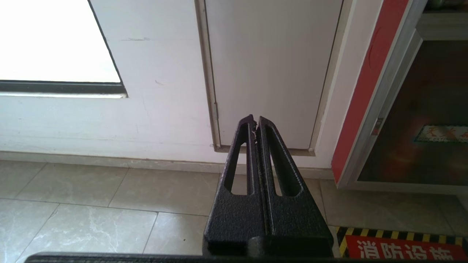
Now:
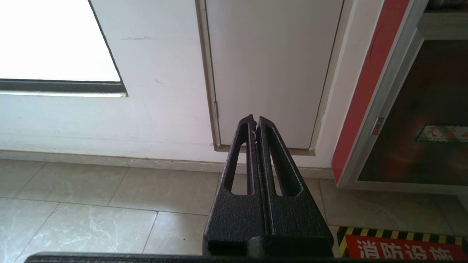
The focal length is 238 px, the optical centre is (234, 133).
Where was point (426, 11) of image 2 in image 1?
[425, 11]
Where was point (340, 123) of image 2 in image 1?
[340, 123]
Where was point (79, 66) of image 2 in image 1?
[79, 67]
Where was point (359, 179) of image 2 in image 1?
[359, 179]
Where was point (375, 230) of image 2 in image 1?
[375, 230]
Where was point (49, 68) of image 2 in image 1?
[50, 69]
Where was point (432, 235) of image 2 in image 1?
[432, 235]
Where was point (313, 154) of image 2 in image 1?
[313, 154]
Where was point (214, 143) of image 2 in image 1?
[213, 143]
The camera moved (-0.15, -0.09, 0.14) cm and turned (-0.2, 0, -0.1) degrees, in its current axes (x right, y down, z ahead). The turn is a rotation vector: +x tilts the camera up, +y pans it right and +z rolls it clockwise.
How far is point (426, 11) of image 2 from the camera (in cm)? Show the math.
In image 1: (425, 11)
Lens distortion: small
With the camera's turn undone = (425, 11) rotated by (0.2, 0, 0.1) degrees = (426, 10)
Shift in y = 10 - 11 = -1 px, too small to triangulate
Estimated depth ~ 65.5 cm
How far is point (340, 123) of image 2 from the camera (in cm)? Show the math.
In image 1: (340, 123)
Lens distortion: small
With the camera's turn undone = (340, 123) rotated by (0.2, 0, 0.1) degrees = (340, 122)
Shift in y = 122 - 123 = -1 px, too small to triangulate
Estimated depth ~ 112.8 cm
